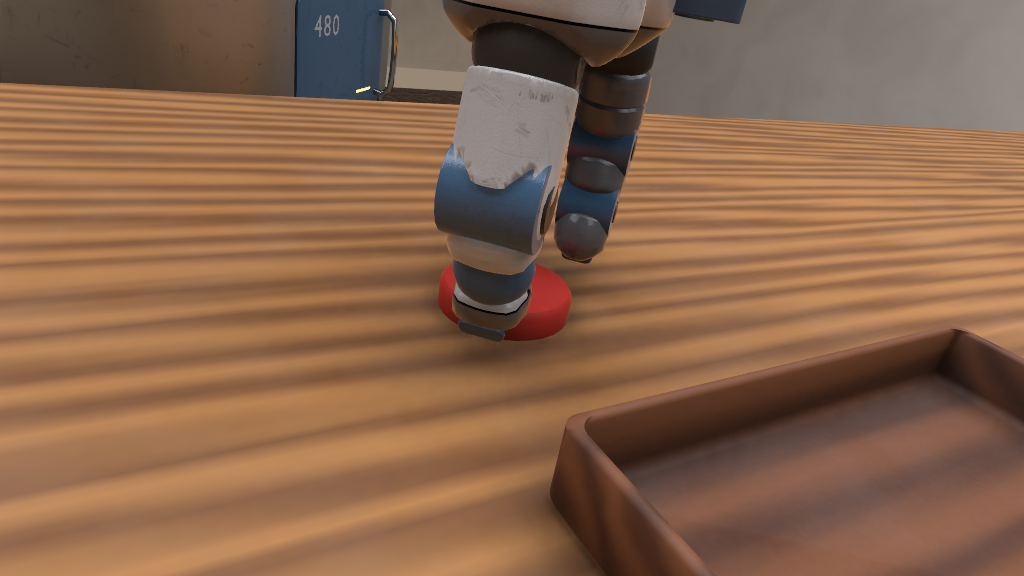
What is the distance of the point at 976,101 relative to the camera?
2830 millimetres

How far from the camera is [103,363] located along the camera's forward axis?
175 millimetres

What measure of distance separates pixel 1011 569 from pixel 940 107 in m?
3.455

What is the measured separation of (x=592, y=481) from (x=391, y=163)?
27.2 centimetres

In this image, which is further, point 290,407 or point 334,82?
point 334,82

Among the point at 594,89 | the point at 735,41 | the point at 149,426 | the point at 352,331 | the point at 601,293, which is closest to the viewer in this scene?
the point at 149,426

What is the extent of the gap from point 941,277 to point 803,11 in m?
3.712

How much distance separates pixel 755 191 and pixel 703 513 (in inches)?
13.19

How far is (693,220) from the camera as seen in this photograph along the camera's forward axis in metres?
0.365

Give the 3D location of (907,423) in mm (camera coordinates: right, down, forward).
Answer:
(124, 42, 204)

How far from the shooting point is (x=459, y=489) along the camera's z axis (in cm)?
15.4

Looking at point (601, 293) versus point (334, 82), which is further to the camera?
point (334, 82)

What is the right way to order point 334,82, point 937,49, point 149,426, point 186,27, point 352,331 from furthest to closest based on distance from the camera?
point 937,49, point 334,82, point 186,27, point 352,331, point 149,426

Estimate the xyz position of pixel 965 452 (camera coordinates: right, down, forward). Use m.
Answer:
(0.135, 0.049, 0.195)

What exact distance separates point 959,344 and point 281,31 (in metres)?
0.572

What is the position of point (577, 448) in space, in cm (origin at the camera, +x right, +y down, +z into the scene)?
(1.4, 3.5, 14.1)

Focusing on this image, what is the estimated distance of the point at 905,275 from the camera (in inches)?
13.37

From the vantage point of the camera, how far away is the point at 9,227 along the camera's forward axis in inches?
9.18

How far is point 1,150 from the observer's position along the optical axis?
0.296 m

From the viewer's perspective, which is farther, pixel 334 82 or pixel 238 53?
pixel 334 82

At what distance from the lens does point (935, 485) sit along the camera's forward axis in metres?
0.178

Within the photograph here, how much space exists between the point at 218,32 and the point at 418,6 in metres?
5.708

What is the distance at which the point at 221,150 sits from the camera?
34.4cm
